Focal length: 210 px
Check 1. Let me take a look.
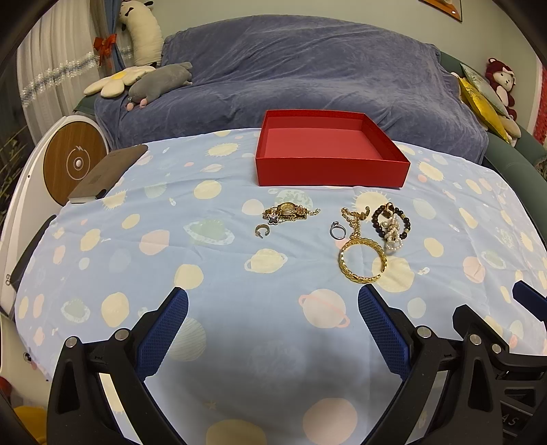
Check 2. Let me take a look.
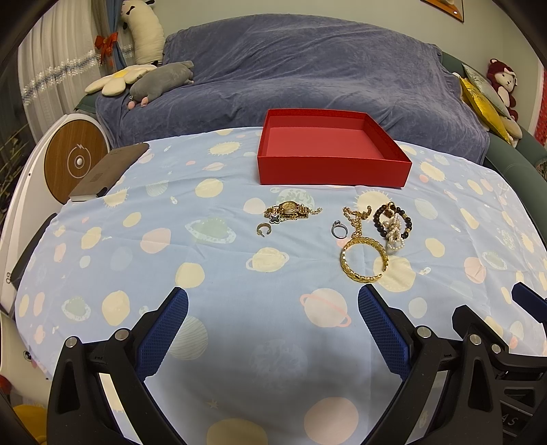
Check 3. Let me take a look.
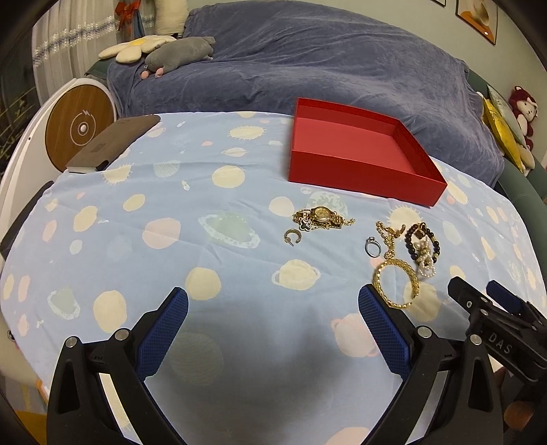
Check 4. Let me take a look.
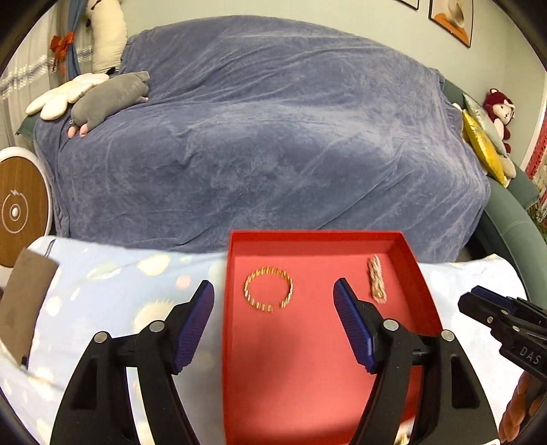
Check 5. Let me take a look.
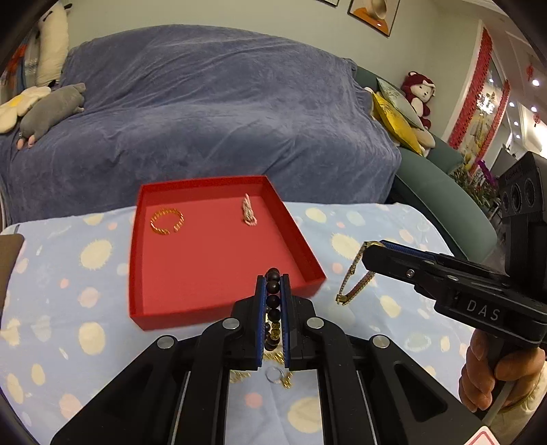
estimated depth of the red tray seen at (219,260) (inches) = 12.1
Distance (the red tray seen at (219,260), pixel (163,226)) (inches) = 4.7
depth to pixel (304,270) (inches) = 12.2
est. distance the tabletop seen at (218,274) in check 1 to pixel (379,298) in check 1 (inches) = 6.8
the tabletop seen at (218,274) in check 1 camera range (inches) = 8.7
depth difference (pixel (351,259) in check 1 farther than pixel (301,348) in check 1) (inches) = 2.4
